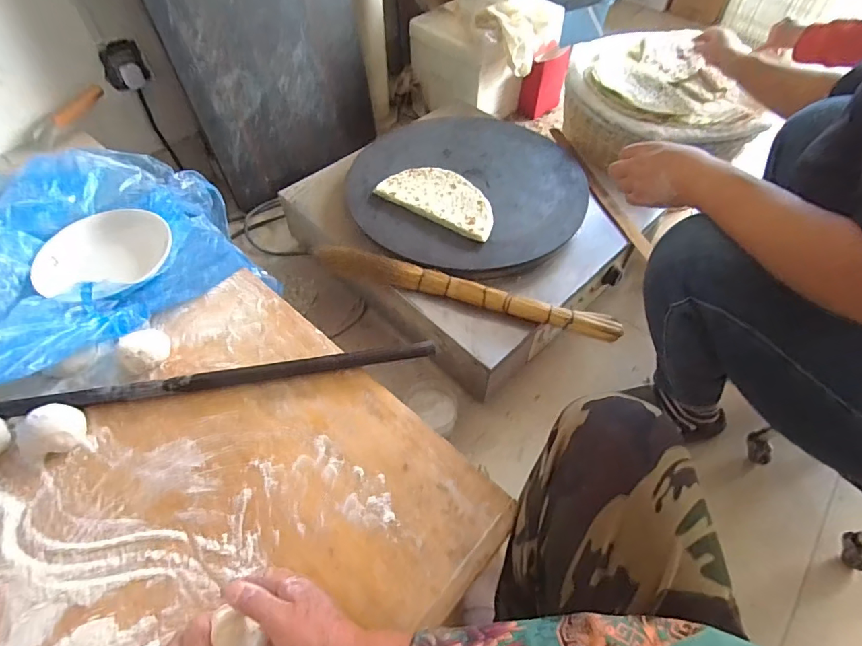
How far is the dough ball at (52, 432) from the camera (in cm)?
54.9
